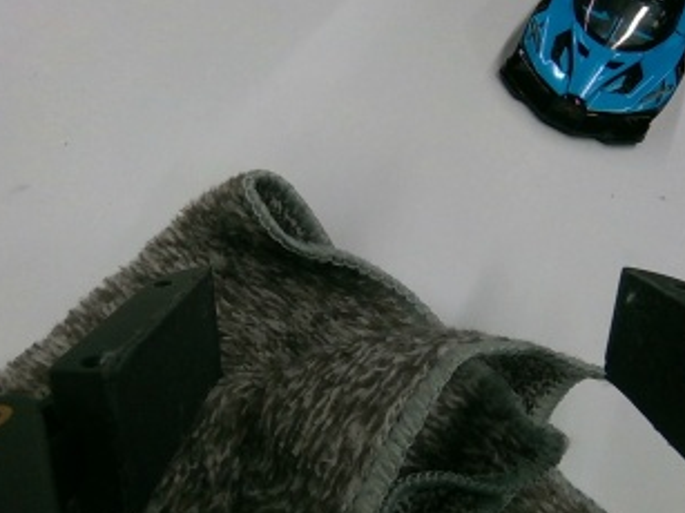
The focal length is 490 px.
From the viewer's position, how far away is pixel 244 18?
0.709 feet

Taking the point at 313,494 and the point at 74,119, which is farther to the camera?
the point at 74,119

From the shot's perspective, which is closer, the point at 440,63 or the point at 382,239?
the point at 382,239

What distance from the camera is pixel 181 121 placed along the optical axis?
18.8 cm

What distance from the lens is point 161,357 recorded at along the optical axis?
74mm

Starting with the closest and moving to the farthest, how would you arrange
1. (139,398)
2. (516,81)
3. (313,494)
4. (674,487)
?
(139,398) < (313,494) < (674,487) < (516,81)

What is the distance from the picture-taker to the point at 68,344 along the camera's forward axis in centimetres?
11.7

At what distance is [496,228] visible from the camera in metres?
0.175

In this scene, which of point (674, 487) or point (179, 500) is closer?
point (179, 500)

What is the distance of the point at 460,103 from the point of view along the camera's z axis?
20.2 centimetres

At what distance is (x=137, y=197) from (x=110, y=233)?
0.051 ft

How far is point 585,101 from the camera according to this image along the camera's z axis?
0.614 ft

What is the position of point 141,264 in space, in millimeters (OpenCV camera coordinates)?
(-57, 2, 141)

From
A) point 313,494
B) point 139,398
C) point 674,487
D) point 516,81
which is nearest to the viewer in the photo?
point 139,398

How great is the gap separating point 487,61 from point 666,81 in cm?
7.3

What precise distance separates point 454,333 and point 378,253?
6.5 cm

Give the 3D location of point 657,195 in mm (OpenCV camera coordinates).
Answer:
(127, -25, 188)

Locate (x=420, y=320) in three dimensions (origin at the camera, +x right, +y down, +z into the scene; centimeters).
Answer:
(2.2, 1.7, 13.2)

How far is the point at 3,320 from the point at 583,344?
0.182m

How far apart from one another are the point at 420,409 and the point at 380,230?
8.6 cm

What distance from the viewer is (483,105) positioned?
20.3 centimetres

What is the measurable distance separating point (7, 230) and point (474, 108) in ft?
0.581

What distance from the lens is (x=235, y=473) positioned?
11.2 cm
